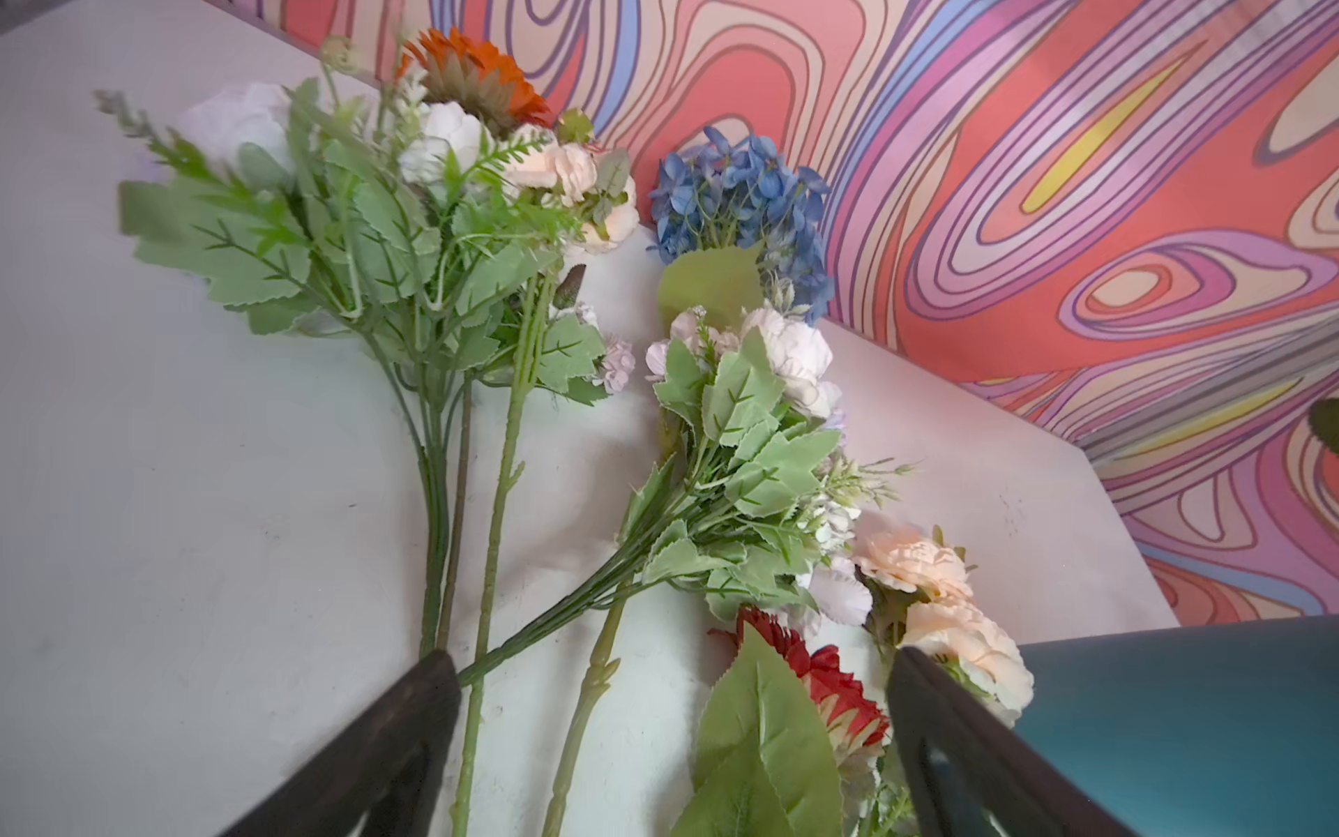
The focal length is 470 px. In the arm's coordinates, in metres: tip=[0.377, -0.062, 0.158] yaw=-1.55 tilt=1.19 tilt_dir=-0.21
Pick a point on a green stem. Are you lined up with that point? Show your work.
Green stem: pixel (602, 669)
Where the gripper would land, going straight down: (497, 749)
Error right in the picture: about 0.035 m
Error up in the picture: about 0.027 m
Picture right, in the arm's axes = (cos(yaw), sin(yaw)) = (cos(-1.55), sin(-1.55)) = (0.021, -1.000)
Picture up, in the arm's axes = (-sin(yaw), cos(yaw)) = (1.000, 0.021)
Move = error right * picture right + error up * picture up = 0.035 * (0.021, -1.000) + 0.027 * (1.000, 0.021) = (0.028, -0.034) m
New position = tip + move = (0.377, -0.062) + (0.028, -0.034) = (0.405, -0.096) m
Length of the move = sqrt(0.028^2 + (-0.034)^2) = 0.044 m
Lined up (within 0.02 m)? 0.044 >= 0.02, so no
